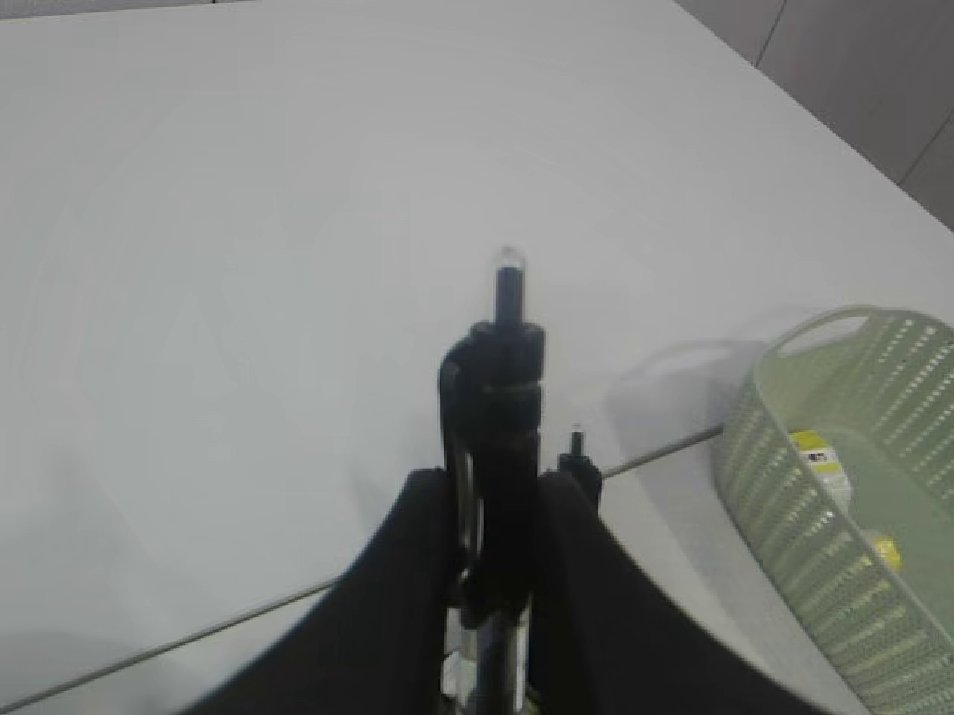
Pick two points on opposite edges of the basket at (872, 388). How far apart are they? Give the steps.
Actual span ~ 18.0 cm
Edge pixels: (834, 313), (834, 668)
Apparent span = 668 - 313 = 355 px
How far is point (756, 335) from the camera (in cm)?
52.4
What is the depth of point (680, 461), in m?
0.443
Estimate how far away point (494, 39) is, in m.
0.755
